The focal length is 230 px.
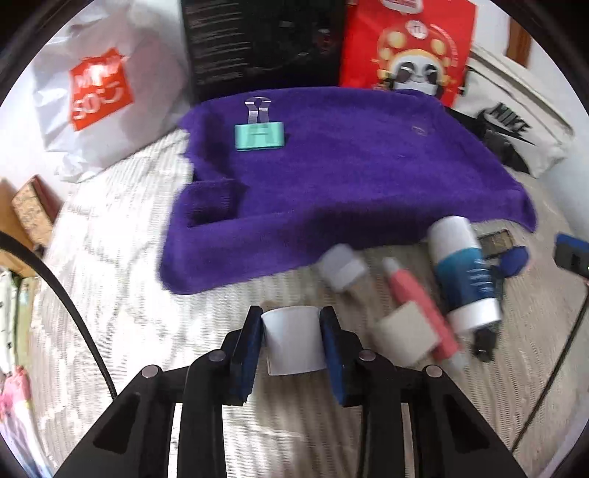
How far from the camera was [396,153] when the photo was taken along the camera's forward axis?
0.662ft

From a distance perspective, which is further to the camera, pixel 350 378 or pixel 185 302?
pixel 185 302

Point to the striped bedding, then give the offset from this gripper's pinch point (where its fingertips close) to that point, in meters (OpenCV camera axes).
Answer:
(120, 279), offset (-0.134, -0.016, 0.010)

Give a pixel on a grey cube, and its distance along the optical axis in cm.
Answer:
(403,338), 9.6 cm

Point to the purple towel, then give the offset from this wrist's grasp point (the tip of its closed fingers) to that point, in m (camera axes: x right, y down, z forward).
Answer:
(350, 177), offset (0.051, -0.102, 0.050)

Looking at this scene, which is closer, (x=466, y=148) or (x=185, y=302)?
(x=185, y=302)

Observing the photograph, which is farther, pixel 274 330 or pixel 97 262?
pixel 97 262

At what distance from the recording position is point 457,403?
0.147ft

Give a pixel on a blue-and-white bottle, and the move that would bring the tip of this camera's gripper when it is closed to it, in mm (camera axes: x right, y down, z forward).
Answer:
(462, 273), offset (104, -24, -24)

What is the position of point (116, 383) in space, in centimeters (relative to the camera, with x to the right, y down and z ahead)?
(-12.0, 8.8, 10.1)

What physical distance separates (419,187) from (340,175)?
0.251ft

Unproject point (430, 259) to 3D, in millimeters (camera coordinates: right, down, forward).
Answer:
(104, 3, 145)

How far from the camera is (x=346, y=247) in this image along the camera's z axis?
127 mm

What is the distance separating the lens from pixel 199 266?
12.4 cm

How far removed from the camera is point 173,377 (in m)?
0.067

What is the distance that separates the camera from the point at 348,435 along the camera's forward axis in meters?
0.091

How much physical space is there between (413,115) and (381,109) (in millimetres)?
54

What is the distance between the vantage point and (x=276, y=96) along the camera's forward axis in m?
0.221

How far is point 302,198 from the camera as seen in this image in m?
0.167

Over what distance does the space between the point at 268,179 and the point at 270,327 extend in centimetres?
12.5

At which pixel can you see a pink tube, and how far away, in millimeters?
[431, 310], 110 millimeters

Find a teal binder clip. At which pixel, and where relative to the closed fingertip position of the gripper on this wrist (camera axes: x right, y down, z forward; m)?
(259, 135), offset (-0.029, -0.149, 0.063)

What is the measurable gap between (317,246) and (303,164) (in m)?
0.094
